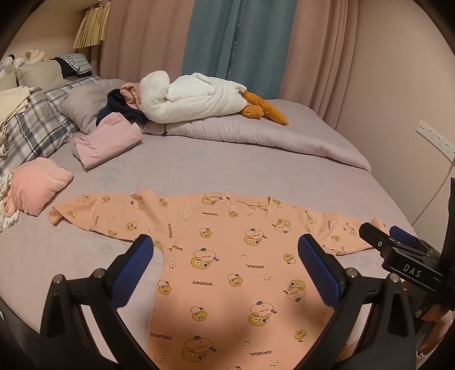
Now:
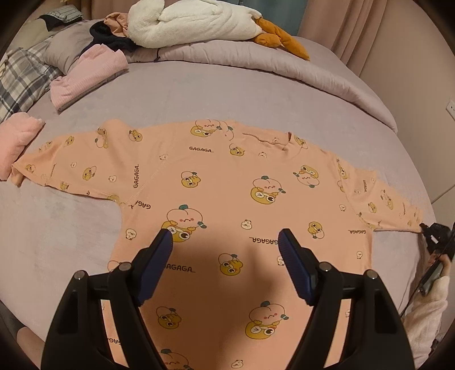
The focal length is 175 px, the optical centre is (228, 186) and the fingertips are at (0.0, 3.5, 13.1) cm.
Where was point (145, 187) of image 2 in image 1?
[177, 238]
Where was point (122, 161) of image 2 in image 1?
[159, 220]
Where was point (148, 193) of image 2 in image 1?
[180, 241]
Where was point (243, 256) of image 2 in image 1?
[243, 275]
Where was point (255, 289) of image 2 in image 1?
[251, 294]
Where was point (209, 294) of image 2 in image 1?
[223, 297]
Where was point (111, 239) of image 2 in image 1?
[157, 268]
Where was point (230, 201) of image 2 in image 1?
[232, 245]
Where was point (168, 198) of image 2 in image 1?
[193, 244]
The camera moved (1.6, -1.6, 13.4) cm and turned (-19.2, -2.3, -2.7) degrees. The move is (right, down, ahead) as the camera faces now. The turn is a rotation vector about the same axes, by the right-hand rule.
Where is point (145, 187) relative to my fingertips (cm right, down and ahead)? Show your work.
Match in image 1: (177, 238)
Lens distortion: too large to triangulate
Depth ~ 19.5 cm
Right of the camera ~ -10.1 cm
Down from the camera ~ 0.2 cm
Offset = (right, down, depth) - fingertips = (-10.1, 0.2, 19.5) - (0.0, 3.5, 13.1) = (-10.1, -3.3, 6.4) cm
Between the fingers? no
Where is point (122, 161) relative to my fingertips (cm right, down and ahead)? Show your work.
Match in image 1: (159, 220)
Lens distortion: too large to triangulate
Depth ~ 20.4 cm
Right of the camera ~ -14.4 cm
Down from the camera ~ -3.3 cm
Offset = (right, down, depth) - fingertips = (-14.4, -3.3, 20.4) - (0.0, 3.5, 13.1) = (-14.4, -6.8, 7.3) cm
Between the fingers? no
